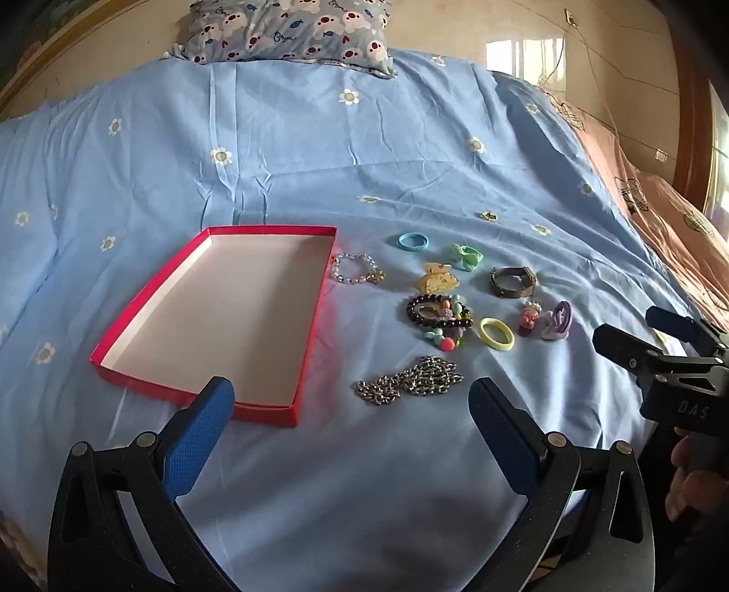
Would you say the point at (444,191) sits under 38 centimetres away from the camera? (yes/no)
No.
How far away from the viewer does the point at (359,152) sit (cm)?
55.6
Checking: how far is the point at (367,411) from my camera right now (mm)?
190
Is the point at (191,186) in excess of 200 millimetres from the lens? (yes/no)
Yes.
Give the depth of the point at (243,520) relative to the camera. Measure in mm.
123
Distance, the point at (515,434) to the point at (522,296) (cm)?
26.2
